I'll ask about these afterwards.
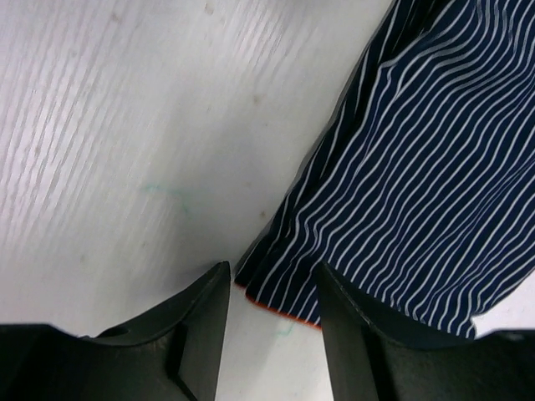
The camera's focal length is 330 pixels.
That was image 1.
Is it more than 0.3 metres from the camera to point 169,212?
No.

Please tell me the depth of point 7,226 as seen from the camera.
Approximately 0.121 metres.

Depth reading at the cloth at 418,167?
0.161 metres.

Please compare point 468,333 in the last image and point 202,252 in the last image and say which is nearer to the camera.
Point 202,252 in the last image, by the look of it.

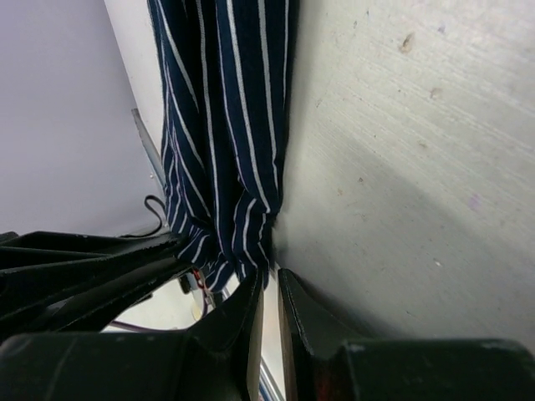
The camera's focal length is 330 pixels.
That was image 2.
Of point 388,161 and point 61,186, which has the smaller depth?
Looks like point 388,161.

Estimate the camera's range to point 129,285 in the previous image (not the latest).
Depth: 0.142 metres.

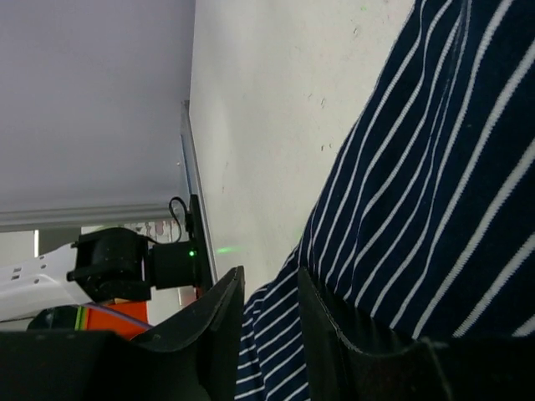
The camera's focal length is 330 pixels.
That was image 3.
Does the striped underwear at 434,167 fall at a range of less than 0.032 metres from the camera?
No.

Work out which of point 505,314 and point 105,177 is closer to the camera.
Point 505,314 sits closer.

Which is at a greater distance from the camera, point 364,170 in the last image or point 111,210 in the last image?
I'd go with point 111,210 in the last image.

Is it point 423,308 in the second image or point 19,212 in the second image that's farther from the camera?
Point 19,212 in the second image is more distant.

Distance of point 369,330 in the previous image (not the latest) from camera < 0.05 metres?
No.

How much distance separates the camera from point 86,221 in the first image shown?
Roughly 0.129 metres.

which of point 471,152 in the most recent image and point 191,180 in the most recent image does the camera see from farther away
Point 191,180 in the most recent image, by depth.

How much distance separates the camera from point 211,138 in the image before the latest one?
It's roughly 0.105 metres from the lens.

